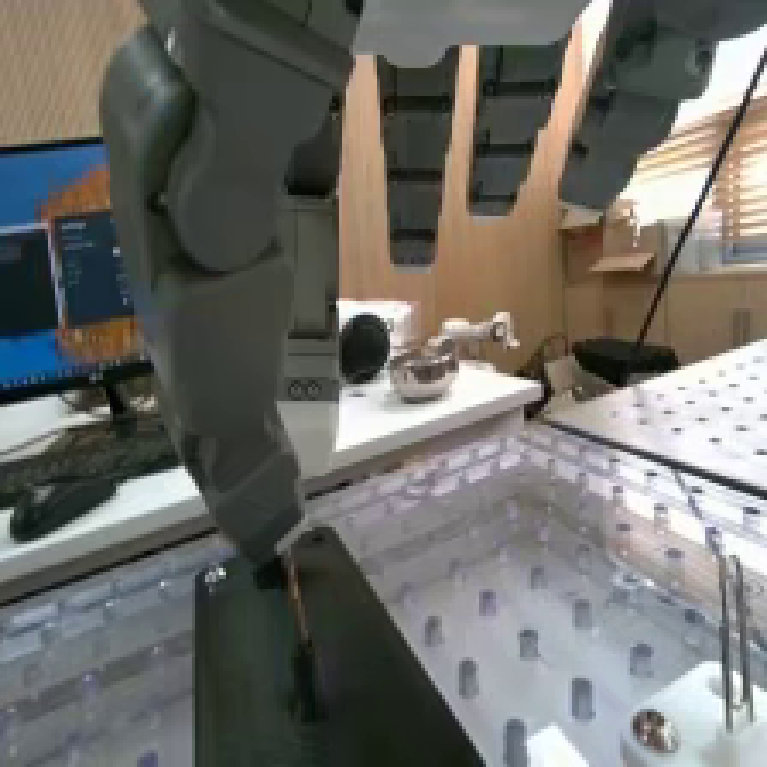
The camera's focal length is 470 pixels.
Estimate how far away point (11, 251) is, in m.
0.794
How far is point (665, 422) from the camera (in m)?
0.318
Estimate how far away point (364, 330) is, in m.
0.930
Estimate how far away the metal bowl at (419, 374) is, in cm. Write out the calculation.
Physical size ~ 11.1 cm
Edge pixels: (394, 387), (456, 358)
Apparent size = sqrt((456 - 394)**2 + (387 - 358)**2) = 68 px
Distance from the camera = focal length * physical size / apparent size = 470 * 11.1 / 68 = 76.7 cm
